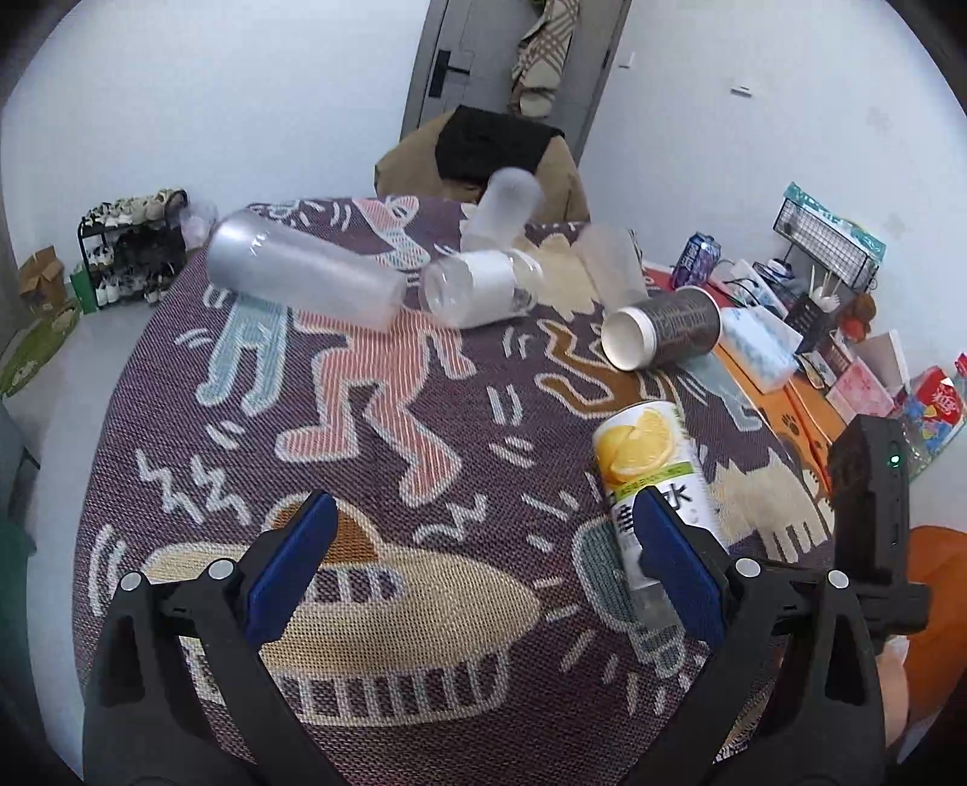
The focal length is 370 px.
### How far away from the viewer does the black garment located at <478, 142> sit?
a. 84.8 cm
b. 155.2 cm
a. 84.8 cm

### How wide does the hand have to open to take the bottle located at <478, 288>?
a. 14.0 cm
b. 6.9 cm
b. 6.9 cm

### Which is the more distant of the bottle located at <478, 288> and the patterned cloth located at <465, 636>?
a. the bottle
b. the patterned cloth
a. the bottle

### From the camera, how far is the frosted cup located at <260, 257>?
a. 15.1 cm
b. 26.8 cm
b. 26.8 cm

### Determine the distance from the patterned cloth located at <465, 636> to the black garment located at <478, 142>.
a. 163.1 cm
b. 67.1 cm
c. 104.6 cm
c. 104.6 cm

